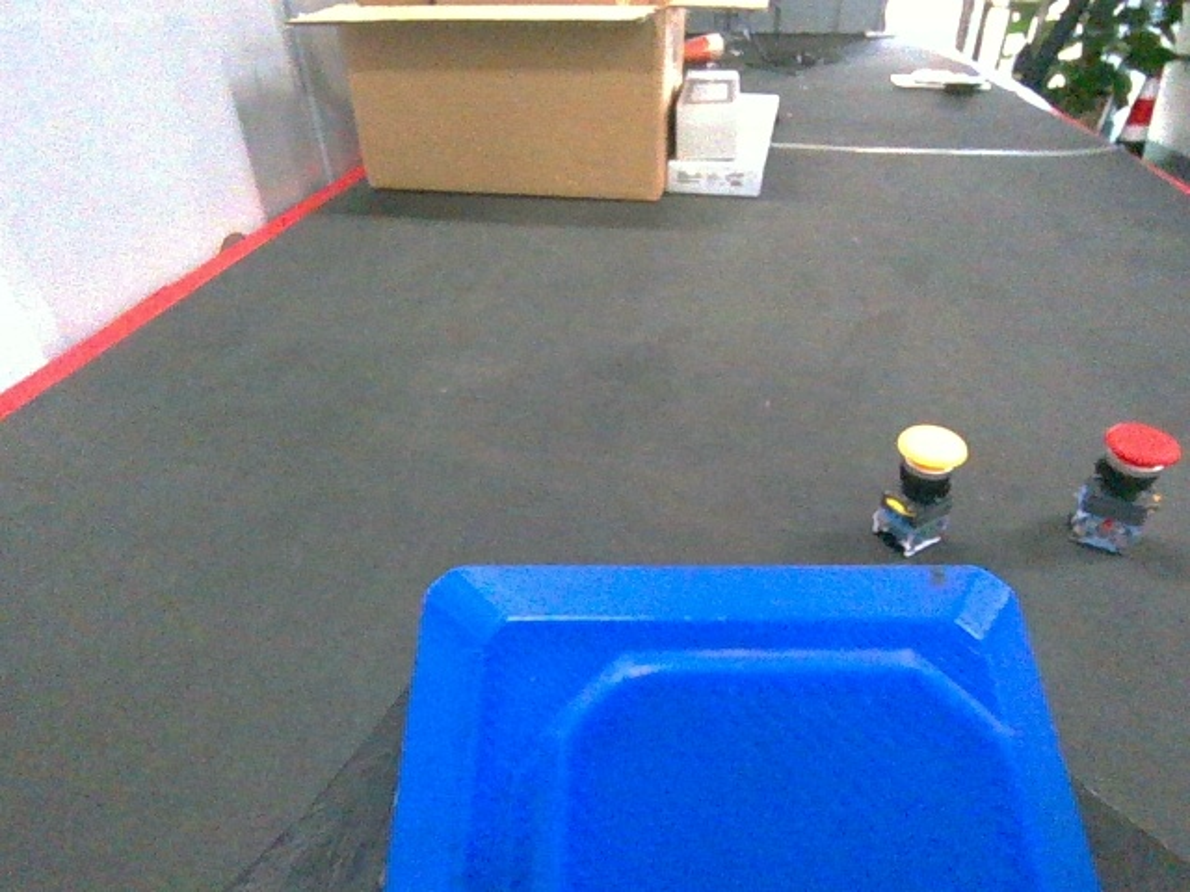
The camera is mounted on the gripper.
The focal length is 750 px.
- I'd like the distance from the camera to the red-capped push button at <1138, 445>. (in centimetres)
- 44.2 centimeters
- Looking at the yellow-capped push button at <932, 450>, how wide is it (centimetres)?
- 3.7 centimeters
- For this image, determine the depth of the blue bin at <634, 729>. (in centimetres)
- 6.1 centimeters
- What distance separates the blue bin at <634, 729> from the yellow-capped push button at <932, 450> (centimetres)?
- 42.4 centimeters
